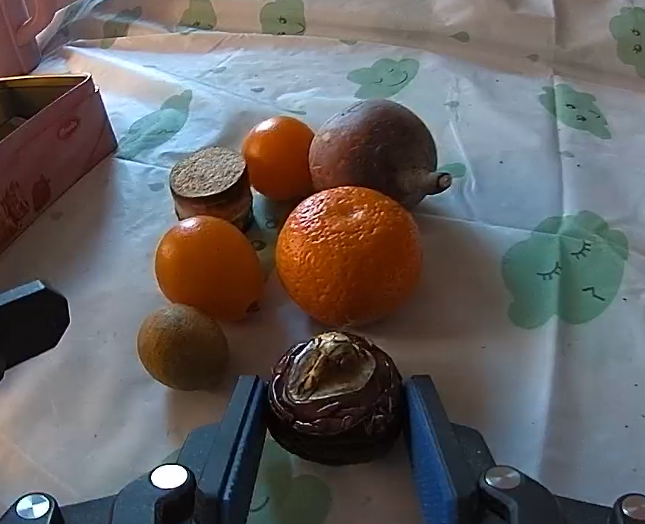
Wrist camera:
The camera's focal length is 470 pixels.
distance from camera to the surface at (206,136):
9.8 inches
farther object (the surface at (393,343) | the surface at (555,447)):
the surface at (393,343)
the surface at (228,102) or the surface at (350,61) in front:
the surface at (228,102)
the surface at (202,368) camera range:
5.0 inches
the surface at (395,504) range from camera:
4.3 inches
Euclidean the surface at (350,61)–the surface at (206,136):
5.1 inches
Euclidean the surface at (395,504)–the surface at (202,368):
2.6 inches
